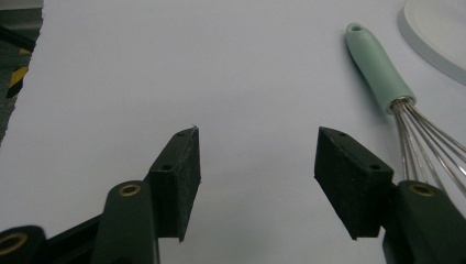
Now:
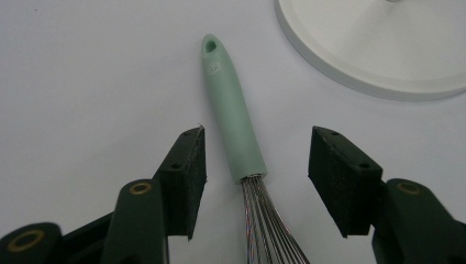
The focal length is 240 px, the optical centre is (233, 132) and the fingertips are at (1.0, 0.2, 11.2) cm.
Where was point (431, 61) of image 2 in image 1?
out of view
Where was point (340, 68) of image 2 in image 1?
[458, 65]
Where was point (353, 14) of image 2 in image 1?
out of view
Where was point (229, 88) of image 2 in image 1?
[377, 49]
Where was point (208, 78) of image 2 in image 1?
[357, 44]
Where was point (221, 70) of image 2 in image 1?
[370, 39]
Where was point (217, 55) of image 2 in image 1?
[365, 31]
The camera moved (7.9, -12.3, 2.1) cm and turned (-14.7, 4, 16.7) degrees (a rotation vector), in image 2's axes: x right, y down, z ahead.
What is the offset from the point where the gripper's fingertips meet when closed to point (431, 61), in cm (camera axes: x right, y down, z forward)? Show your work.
Match in image 1: out of view, so can't triangulate
Depth by eye ≈ 19.4 cm
Right of the camera ≈ 16.2 cm
Down from the camera ≈ -5.8 cm
From the fingertips = (right, down, depth) − fingertips = (16.2, -5.8, 19.4) − (1.0, 0.2, 11.2) = (15.2, -6.0, 8.2) cm
Is that point where the fingertips would close? no
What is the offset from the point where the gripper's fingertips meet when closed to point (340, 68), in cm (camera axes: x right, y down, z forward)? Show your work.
Match in image 1: (458, 65)
Lens distortion: small
Without the rotation = (458, 65) rotated by (14.7, -4, -16.7) degrees = (419, -69)
Disparity in y = -69 − 68 = -137 px
Pixels from centre = -69 − 132 = -201 px
Depth = (focal length × move down − pixels from centre × move ahead) ÷ disparity = (240 × (-12.3) − (-201) × 2.1) ÷ (-137) = (-2952 − (-422.1)) ÷ (-137) = -2529.9 ÷ (-137) = 18.5 cm
Right of the camera = (x − centre x) × depth ÷ focal length = (340 − 233) × 18.5 ÷ 240 = 8.2 cm
Down from the camera = (y − centre y) × depth ÷ focal length = (68 − 132) × 18.5 ÷ 240 = -4.9 cm
From the fingertips = (right, down, depth) − fingertips = (8.2, -4.9, 18.5) − (1.0, 0.2, 11.2) = (7.2, -5.1, 7.3) cm
Is that point where the fingertips would close? no
